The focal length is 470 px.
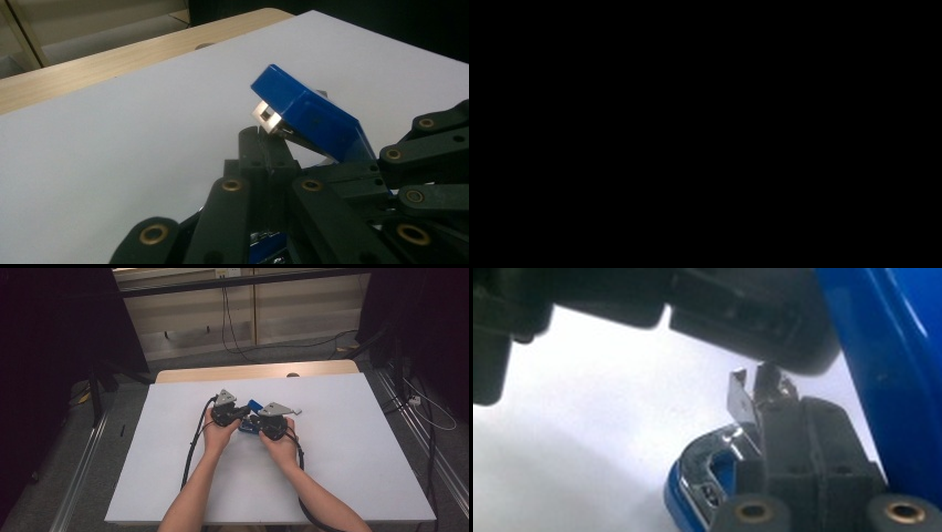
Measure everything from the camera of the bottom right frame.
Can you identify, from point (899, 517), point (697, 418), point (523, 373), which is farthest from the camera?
point (523, 373)

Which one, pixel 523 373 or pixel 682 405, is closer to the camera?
pixel 682 405

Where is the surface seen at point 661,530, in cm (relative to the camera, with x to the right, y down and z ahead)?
(-1.4, 4.1, 14.8)

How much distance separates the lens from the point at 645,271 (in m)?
0.069

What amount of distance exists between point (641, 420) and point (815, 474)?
0.105m

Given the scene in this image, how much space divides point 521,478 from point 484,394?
0.324 feet

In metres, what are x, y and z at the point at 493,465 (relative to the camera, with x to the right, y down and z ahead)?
(-0.074, 0.023, 0.174)

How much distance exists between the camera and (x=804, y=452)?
9.8cm

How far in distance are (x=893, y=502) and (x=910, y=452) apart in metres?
0.011

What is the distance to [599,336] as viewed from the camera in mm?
226

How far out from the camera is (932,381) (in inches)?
3.00

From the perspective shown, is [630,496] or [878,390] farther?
[630,496]

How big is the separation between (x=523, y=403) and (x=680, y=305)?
14.0 cm

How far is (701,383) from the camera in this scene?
0.649 feet

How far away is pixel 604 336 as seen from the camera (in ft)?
0.740

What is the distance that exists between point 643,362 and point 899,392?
0.143 m

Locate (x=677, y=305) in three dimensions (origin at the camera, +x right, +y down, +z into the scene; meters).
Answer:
(-0.004, -0.015, 0.075)

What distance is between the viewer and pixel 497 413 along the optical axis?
19.3 cm

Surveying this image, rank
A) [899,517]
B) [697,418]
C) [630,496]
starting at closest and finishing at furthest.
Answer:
[899,517] → [630,496] → [697,418]

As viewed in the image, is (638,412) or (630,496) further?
(638,412)

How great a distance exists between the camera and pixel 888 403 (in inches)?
3.35

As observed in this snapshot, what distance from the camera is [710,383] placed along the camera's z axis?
0.648 feet

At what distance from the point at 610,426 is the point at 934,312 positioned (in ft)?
0.434
